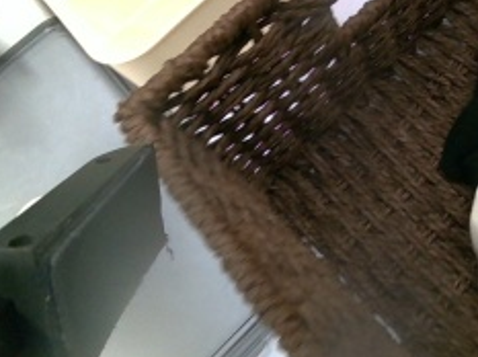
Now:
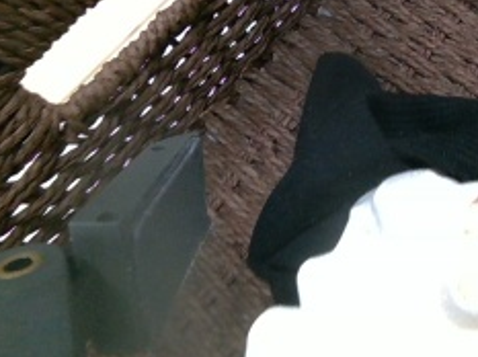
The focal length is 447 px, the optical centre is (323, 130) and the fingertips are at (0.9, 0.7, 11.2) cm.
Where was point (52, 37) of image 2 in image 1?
out of view
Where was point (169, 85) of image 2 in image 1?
[388, 28]
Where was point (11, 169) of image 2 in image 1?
[306, 70]
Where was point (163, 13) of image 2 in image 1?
out of view
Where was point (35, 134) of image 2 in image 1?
[330, 44]
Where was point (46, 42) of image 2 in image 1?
out of view
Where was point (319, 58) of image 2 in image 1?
out of view
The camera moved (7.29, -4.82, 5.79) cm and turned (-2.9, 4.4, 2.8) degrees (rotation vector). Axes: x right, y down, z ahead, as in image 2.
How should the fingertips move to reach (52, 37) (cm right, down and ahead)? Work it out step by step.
Match in image 1: out of view, so can't triangulate
Depth by eye ≈ 12.3 cm
Right of the camera = (x - centre x) * depth / focal length = (52 - 323) * 12.3 / 447 = -7.5 cm
Down from the camera = (y - centre y) * depth / focal length = (37 - 130) * 12.3 / 447 = -2.6 cm
Offset = (right, down, depth) - fingertips = (-7.5, -2.6, 12.3) - (0.9, 0.7, 11.2) = (-8.4, -3.3, 1.1) cm
Between the fingers? no
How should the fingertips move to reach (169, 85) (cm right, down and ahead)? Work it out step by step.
Match in image 1: (388, 28)
Lens distortion: small
Corrected for the turn = (388, 28) rotated by (2.9, -4.4, -2.8) degrees = (348, 3)
Parallax in x = 348 - 169 = 179 px
Pixels from centre = 348 - 323 = 25 px
Depth = (focal length * move right - pixels from centre * move ahead) / parallax = (447 * 7.29 - 25 * 5.79) / 179 = (3258.63 - 144.75) / 179 = 3113.88 / 179 = 17.4 cm
Right of the camera = (x - centre x) * depth / focal length = (169 - 323) * 17.4 / 447 = -6.0 cm
Down from the camera = (y - centre y) * depth / focal length = (85 - 130) * 17.4 / 447 = -1.8 cm
Offset = (right, down, depth) - fingertips = (-6.0, -1.8, 17.4) - (0.9, 0.7, 11.2) = (-6.9, -2.5, 6.2) cm
Between the fingers? no
